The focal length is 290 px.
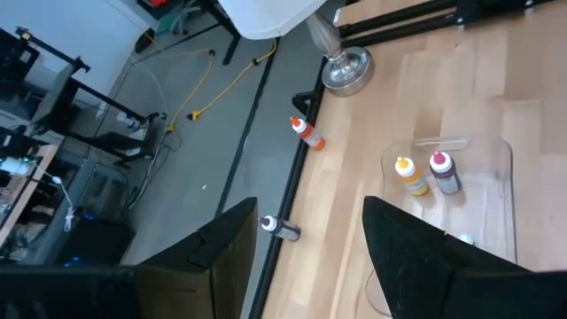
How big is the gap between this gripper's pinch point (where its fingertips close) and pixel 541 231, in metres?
0.450

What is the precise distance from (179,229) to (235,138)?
35.13 inches

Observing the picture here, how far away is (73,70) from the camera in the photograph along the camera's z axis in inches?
105.15

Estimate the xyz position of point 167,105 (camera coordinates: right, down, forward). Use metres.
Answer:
(-1.473, -0.702, 3.556)

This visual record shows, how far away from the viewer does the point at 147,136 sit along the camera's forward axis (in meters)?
3.368

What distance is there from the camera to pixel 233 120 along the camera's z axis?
8.531 ft

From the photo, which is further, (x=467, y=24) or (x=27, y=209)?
(x=27, y=209)

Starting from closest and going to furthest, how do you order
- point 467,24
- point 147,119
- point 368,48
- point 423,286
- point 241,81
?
point 423,286 → point 467,24 → point 368,48 → point 241,81 → point 147,119

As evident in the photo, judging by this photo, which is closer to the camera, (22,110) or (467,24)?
(467,24)

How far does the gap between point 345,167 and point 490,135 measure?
0.264 m

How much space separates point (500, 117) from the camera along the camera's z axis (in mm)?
484

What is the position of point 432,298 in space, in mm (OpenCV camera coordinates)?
(34, 31, 65)

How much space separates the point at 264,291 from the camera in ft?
1.948

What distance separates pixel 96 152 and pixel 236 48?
205.1 cm

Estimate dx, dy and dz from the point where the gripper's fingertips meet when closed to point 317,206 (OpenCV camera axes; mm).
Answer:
(58, 75, 511)

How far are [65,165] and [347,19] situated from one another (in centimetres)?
310.5

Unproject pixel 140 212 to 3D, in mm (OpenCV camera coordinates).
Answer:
(-1462, 501, 2860)

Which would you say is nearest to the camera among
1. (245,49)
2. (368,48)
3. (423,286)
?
(423,286)

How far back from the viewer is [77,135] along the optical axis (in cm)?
294.5

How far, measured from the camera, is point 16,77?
2.507m

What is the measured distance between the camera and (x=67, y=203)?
2654 mm

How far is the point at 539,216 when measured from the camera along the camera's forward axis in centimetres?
39.9

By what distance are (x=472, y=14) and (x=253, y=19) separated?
1.455 ft

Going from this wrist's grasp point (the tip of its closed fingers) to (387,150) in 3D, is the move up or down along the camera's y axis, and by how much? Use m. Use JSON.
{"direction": "up", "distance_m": 0.044}

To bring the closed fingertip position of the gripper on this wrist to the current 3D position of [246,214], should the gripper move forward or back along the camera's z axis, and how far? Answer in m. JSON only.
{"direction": "back", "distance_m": 0.021}

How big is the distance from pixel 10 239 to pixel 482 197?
11.278 ft
